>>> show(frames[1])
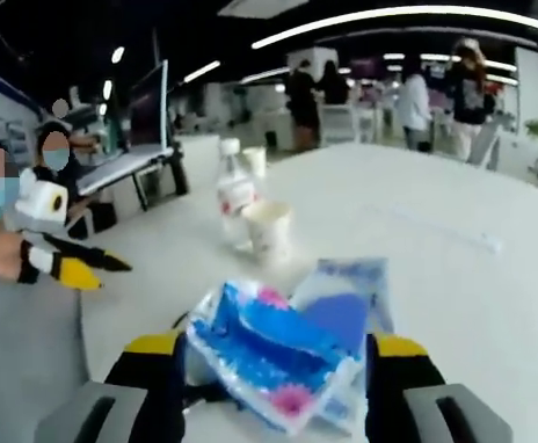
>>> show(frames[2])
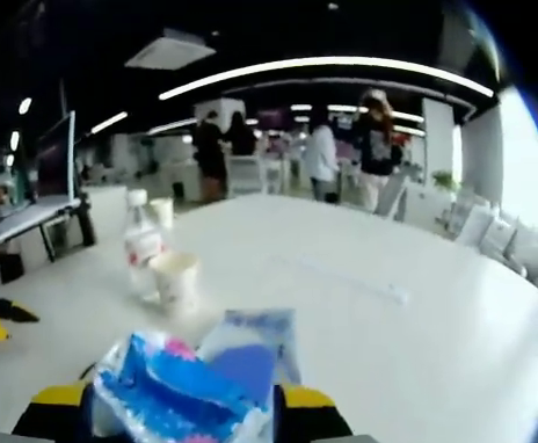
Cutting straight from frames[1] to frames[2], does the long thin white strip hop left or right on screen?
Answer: Left
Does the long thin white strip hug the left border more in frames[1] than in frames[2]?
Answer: No
